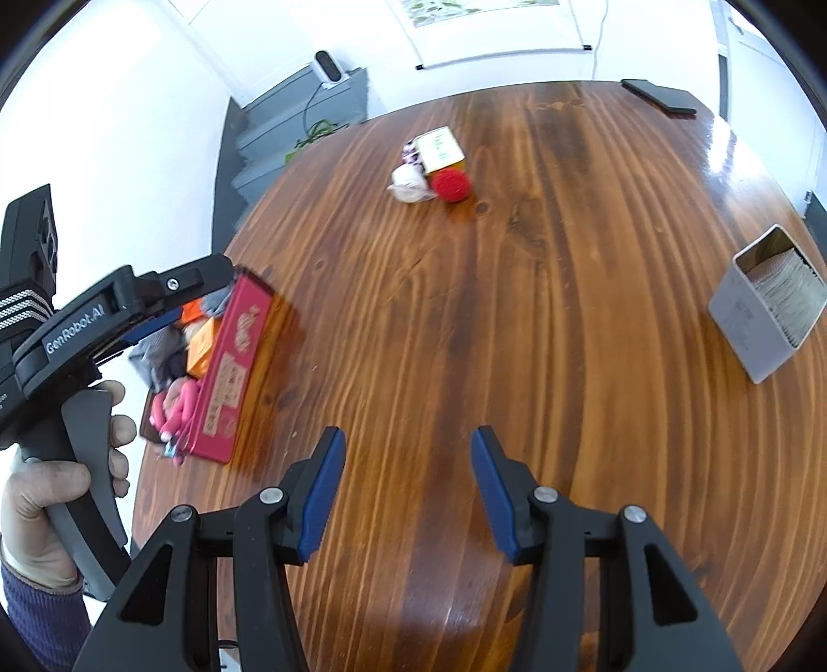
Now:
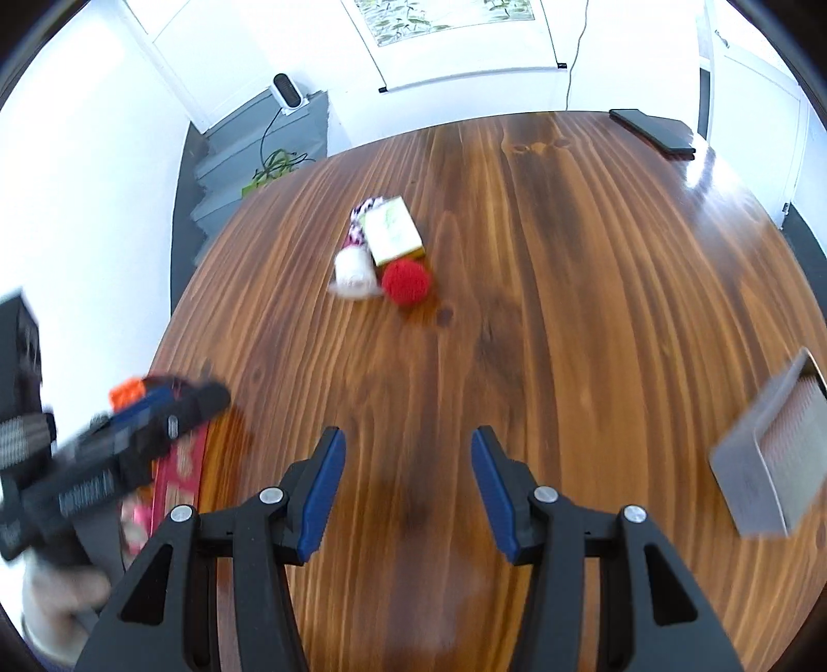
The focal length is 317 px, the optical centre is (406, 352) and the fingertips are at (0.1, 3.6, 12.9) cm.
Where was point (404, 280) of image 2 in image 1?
[450, 182]
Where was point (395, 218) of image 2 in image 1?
[443, 141]
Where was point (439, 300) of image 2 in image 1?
[477, 198]
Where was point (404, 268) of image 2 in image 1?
[451, 173]
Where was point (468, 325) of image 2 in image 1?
[500, 212]
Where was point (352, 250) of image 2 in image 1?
[407, 166]
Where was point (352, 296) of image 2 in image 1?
[407, 199]
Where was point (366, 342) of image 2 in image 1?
[418, 228]
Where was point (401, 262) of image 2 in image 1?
[448, 170]
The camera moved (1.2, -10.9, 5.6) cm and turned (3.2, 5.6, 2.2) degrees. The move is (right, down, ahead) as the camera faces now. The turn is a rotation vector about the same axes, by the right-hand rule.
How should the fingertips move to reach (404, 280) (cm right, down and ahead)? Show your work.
Same point in image 1: (450, 182)
Lens distortion: too large to triangulate
Depth by eye ≈ 26.4 cm
Right of the camera = (x − centre x) × depth ÷ focal length = (404 − 406) × 26.4 ÷ 317 = -0.2 cm
Down from the camera = (y − centre y) × depth ÷ focal length = (280 − 352) × 26.4 ÷ 317 = -6.0 cm
From the fingertips = (right, down, depth) − fingertips = (-0.2, -6.0, 26.4) − (0.1, 3.6, 12.9) = (-0.3, -9.6, 13.5) cm
Between the fingers? no
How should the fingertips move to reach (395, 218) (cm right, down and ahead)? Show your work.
Same point in image 1: (443, 141)
Lens distortion: too large to triangulate
Depth by eye ≈ 26.8 cm
Right of the camera ≈ -1.0 cm
Down from the camera ≈ -12.0 cm
From the fingertips = (right, down, depth) − fingertips = (-1.0, -12.0, 26.8) − (0.1, 3.6, 12.9) = (-1.1, -15.6, 13.9) cm
Between the fingers? no
